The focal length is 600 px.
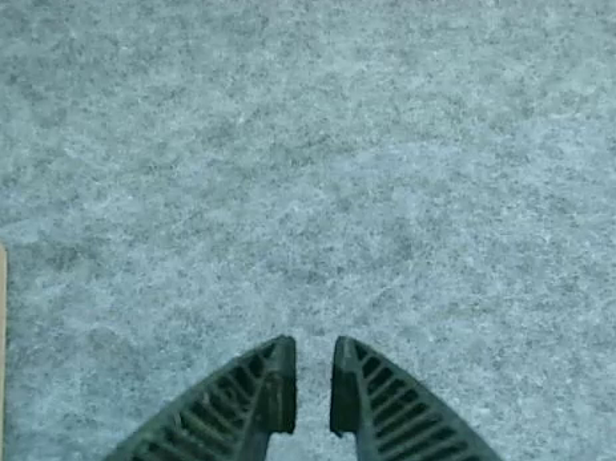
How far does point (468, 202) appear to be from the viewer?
0.617ft

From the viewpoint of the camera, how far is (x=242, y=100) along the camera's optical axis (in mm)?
208

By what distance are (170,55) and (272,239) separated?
8.2 centimetres

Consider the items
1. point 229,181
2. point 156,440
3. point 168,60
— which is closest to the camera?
point 156,440

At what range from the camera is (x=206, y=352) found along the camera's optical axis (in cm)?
16.9

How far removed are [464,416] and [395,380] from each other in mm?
60

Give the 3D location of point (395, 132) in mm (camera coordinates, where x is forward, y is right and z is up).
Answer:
(202, 30, 33)

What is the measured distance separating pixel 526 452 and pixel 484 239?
62 mm

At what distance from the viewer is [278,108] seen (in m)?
0.207

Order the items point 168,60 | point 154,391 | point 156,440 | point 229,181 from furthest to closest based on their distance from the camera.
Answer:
point 168,60 → point 229,181 → point 154,391 → point 156,440

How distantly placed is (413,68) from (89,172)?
0.116 m

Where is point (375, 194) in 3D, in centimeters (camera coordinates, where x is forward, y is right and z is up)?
(19.0, 2.2, 1.1)

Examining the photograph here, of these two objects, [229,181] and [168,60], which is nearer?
[229,181]

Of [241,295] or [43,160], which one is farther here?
[43,160]

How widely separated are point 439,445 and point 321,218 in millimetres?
104

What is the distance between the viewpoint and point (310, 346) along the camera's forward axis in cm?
16.9

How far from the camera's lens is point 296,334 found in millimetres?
171

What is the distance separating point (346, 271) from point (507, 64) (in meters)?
0.101

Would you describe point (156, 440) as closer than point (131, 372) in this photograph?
Yes

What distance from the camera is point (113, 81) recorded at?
0.697 feet

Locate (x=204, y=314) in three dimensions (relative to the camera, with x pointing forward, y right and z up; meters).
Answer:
(0.174, -0.030, -0.024)

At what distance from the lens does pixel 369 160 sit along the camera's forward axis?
197 millimetres

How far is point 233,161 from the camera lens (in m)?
0.197
